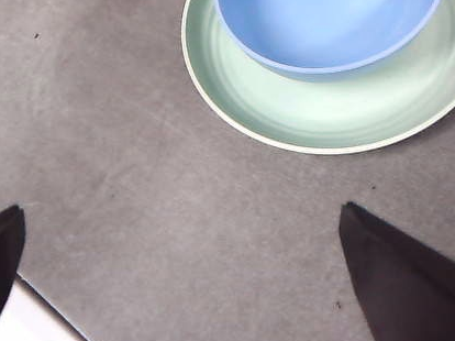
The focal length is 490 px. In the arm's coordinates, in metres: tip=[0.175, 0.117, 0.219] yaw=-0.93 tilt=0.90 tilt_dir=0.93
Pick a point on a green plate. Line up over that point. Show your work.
Green plate: at (369, 110)
Spot straight below the gripper: (295, 302)
Error right in the image ≈ 0.059 m
Error up in the image ≈ 0.112 m
Image right, in the arm's axes = (cos(yaw), sin(yaw)) = (cos(-0.93), sin(-0.93)) = (0.598, -0.802)
Image up, in the arm's axes = (-sin(yaw), cos(yaw)) = (0.802, 0.598)
Move = error right · image right + error up · image up = 0.059 · (0.598, -0.802) + 0.112 · (0.802, 0.598) = (0.125, 0.020) m
Goal = tip + move = (0.175, 0.117) + (0.125, 0.020) = (0.300, 0.137) m
Length of the move = √(0.125² + 0.020²) = 0.127 m
Lined up already (within 0.02 m)? 0.127 ≥ 0.02, so no
